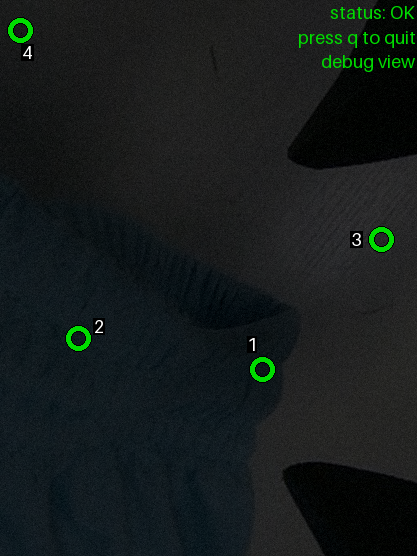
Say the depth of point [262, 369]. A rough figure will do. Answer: ~18 centimeters
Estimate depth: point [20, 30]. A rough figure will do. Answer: ~17 centimeters
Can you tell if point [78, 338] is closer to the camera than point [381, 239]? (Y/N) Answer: Y
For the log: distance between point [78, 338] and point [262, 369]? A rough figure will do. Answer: ~6 centimeters
